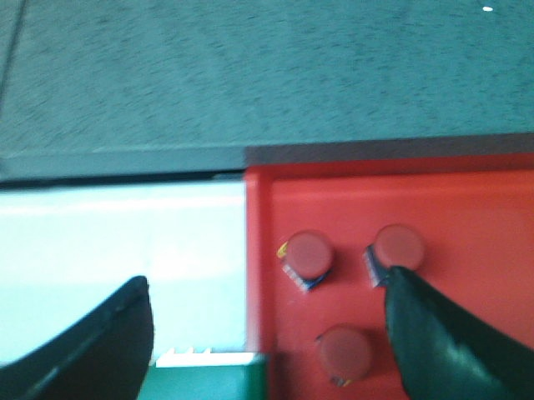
**Question:** Panning which way, left or right, would be a mistake if you want the red tray @ x=470, y=204 centred in the shot?
**Answer:** Left

**Question:** If the red tray @ x=470, y=204 were pushed directly away from the centre of the photo, which way would it move in the image, right or left?
**Answer:** Right

